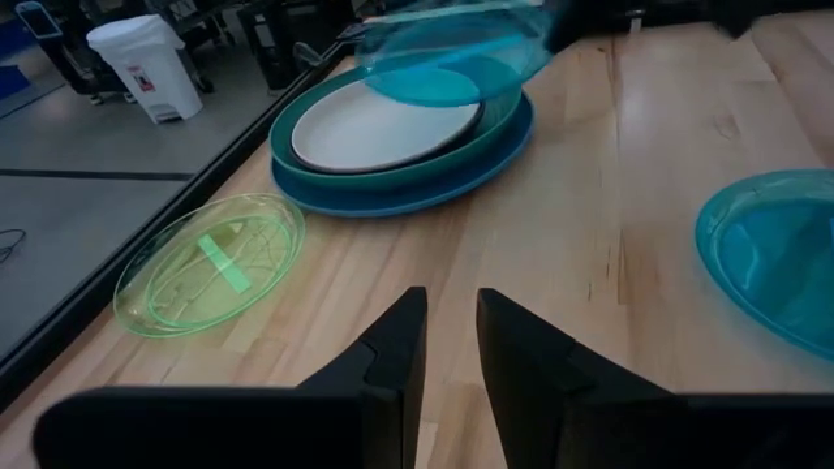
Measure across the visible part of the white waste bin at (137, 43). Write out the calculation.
Physical span ≈ 51.5 cm
Edge pixels: (127, 85), (181, 40)
Apparent span = sqrt((181 - 127)^2 + (85 - 40)^2) = 70 px
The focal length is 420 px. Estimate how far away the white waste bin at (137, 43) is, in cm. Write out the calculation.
Depth = focal length * physical span / apparent span = 420 * 51.5 / 70 = 309.0 cm
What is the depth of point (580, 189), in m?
0.330
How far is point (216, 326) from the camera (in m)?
0.302
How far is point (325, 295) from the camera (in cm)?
30.3
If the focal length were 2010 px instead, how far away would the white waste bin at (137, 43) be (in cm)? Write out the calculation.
Depth = focal length * physical span / apparent span = 2010 * 51.5 / 70 = 1478.8 cm
